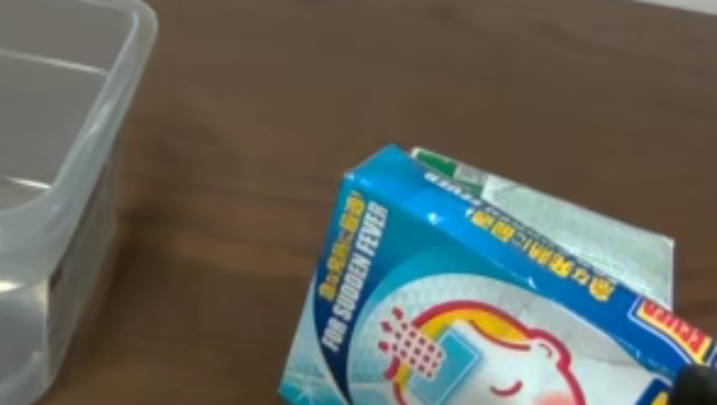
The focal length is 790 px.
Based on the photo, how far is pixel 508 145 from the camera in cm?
43.5

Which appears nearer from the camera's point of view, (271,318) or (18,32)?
(18,32)

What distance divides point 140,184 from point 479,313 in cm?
19.0

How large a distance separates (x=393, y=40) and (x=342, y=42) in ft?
0.109

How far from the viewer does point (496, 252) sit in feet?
0.702

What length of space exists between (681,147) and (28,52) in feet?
1.175

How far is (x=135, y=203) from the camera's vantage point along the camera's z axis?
13.58 inches

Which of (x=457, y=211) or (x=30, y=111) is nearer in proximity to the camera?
(x=457, y=211)

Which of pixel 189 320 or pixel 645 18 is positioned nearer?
pixel 189 320

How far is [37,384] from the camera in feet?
0.830

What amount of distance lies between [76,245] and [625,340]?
15.6cm

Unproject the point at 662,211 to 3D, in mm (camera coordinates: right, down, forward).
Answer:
(152, 3, 421)

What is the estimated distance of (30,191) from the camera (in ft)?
1.052

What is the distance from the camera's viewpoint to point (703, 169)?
0.457m

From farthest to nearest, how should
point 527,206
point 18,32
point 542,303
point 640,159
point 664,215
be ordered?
point 640,159
point 664,215
point 527,206
point 18,32
point 542,303

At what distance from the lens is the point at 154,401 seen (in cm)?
27.7

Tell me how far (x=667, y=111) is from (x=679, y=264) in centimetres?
13.6

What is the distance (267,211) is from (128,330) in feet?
0.294

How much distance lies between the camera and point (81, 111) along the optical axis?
0.960 ft

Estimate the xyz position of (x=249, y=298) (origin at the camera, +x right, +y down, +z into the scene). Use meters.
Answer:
(-0.045, 0.038, 0.320)

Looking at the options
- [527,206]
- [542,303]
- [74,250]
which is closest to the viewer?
[542,303]

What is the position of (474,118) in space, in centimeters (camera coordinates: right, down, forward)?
(6.3, -4.7, 44.7)

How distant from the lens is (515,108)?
1.512 ft
